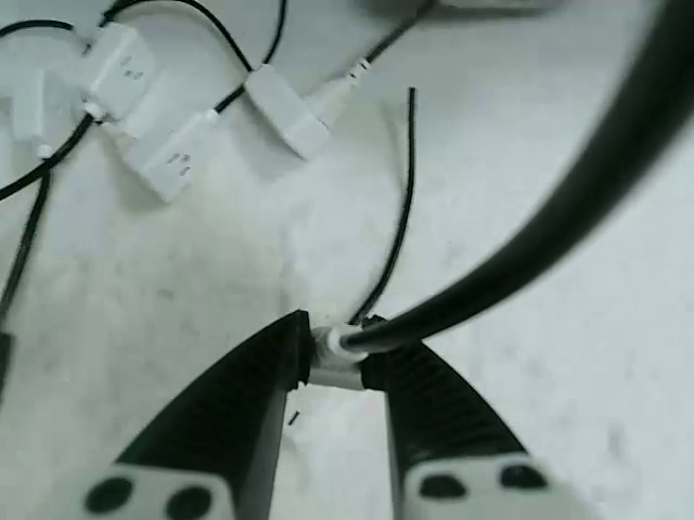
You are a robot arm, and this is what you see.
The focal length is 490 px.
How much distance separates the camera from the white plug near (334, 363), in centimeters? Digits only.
12.2

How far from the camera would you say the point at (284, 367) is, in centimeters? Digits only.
11.2

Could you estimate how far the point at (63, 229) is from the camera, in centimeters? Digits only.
28.3

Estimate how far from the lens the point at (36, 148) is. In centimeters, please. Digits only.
27.9

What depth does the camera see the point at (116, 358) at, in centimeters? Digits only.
25.6

